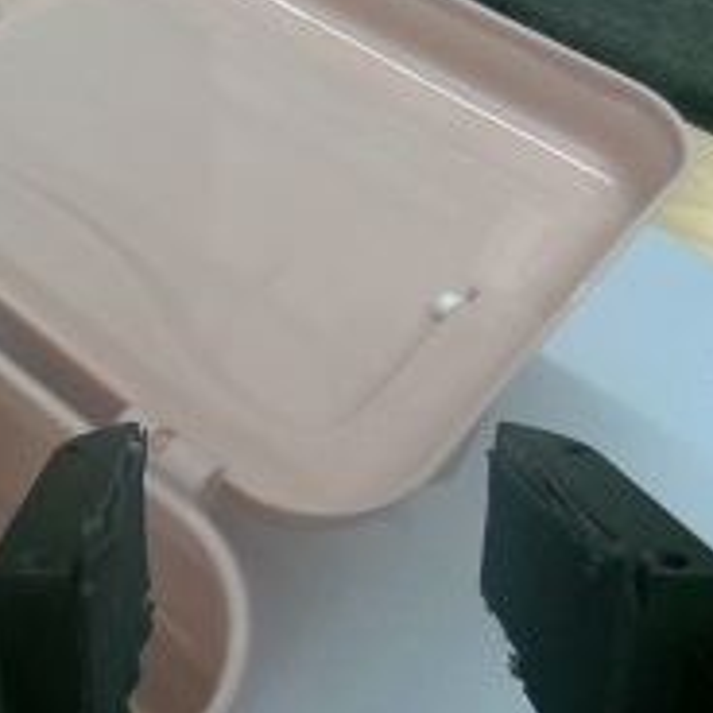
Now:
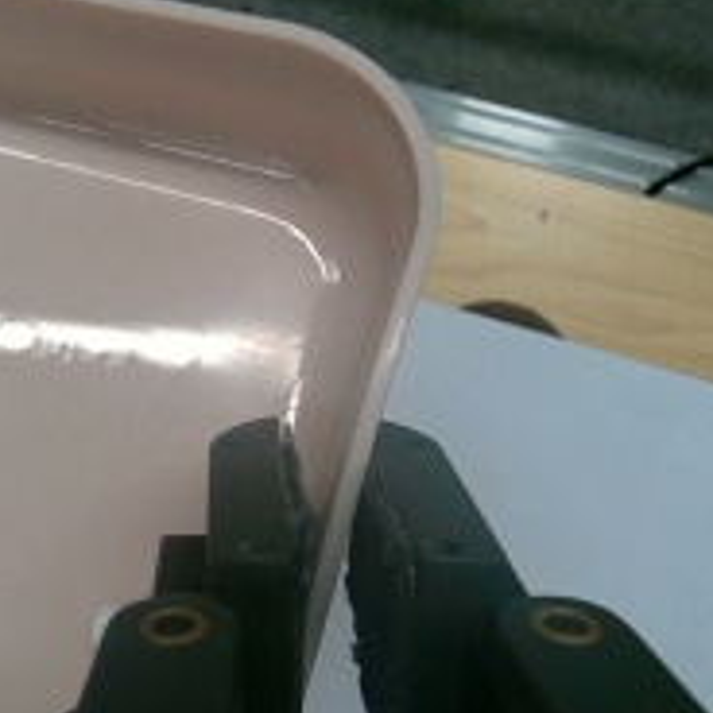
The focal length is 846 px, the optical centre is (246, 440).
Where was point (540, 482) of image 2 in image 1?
out of view
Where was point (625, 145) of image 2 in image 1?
out of view
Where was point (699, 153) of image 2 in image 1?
out of view
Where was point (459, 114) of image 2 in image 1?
out of view
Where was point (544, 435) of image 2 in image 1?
out of view
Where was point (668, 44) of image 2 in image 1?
out of view
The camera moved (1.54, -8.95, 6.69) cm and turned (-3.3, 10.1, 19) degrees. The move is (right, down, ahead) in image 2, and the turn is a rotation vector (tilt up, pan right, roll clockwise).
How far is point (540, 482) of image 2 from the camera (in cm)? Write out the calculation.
Same point in image 1: out of view, so can't triangulate
Estimated depth: about 24.1 cm
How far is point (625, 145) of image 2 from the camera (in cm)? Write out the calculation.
Same point in image 1: out of view, so can't triangulate
Estimated depth: about 108.4 cm
